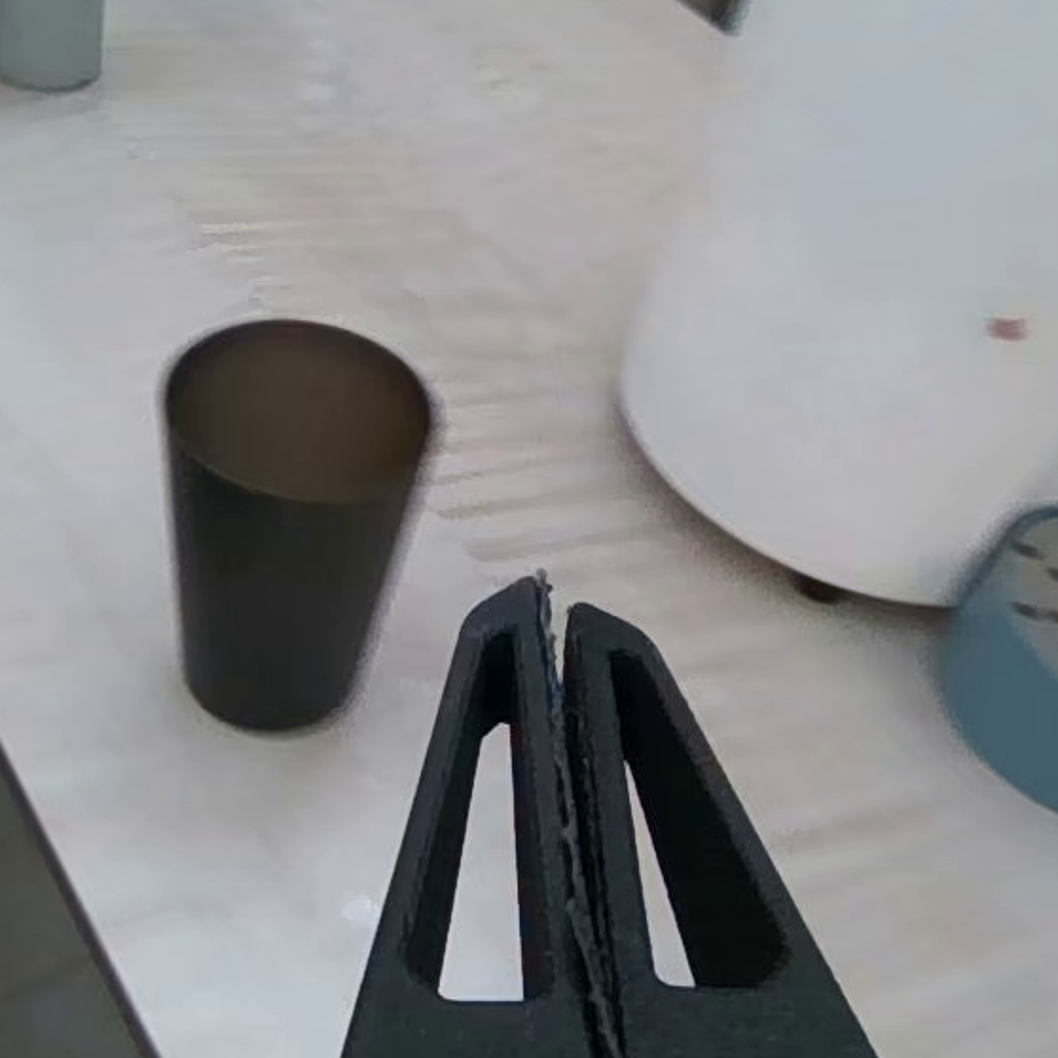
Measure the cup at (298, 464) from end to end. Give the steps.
Actual size ≈ 13.3 cm
Edges: (298, 321), (298, 730)
Size in pixels = 730 - 321 = 409 px
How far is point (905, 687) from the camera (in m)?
0.49
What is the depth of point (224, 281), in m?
0.60
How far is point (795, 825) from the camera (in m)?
0.43
